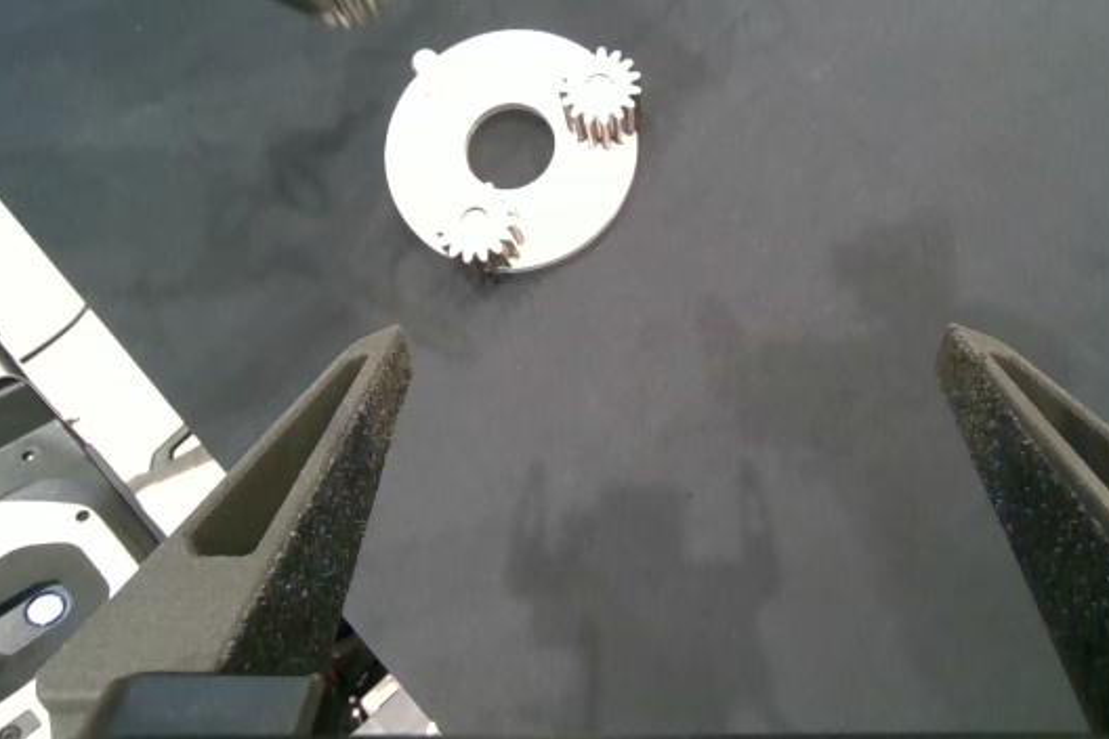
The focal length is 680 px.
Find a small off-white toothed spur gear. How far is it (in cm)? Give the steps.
Position in the image: (603, 87)
Edge pixels: (597, 143), (603, 46)
Size in the image = sqrt((603 - 597)^2 + (143 - 46)^2) = 97 px
True size: about 4.9 cm
Depth = focal length * true size / size in the image = 680 * 4.9 / 97 = 34.4 cm
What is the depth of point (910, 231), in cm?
35.2
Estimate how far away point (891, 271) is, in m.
0.350
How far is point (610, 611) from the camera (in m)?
0.335
